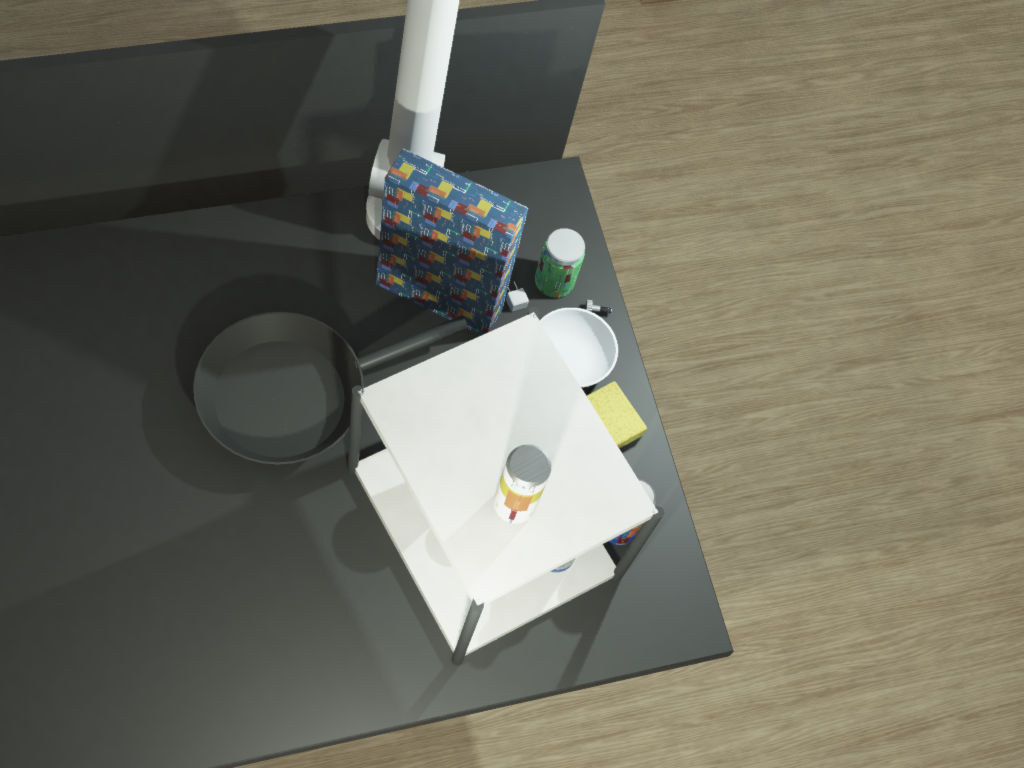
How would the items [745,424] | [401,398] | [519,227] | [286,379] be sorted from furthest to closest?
1. [745,424]
2. [286,379]
3. [519,227]
4. [401,398]

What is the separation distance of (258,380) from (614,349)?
52.8 cm

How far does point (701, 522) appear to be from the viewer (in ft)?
9.61

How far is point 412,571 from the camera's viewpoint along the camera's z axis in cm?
193.3

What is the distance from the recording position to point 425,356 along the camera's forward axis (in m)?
2.09

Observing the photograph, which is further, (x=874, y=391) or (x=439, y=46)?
(x=874, y=391)

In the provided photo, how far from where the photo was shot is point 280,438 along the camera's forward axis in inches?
78.92

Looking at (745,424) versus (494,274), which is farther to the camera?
(745,424)

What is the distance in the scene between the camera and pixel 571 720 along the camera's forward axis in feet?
8.91

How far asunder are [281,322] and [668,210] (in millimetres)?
1423

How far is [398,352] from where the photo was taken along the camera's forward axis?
6.672ft

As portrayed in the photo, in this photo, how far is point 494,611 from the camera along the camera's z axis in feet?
6.31

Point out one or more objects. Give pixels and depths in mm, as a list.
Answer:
- jar [560,262]: 2069 mm
- pan [287,384]: 2042 mm

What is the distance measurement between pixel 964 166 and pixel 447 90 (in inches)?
68.55

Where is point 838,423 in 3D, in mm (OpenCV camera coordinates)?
(716, 87, 3069)

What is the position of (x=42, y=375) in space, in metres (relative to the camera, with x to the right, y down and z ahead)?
(-0.672, -0.012, 2.003)

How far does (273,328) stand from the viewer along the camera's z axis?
2.06m

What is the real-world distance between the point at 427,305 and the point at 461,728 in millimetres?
964
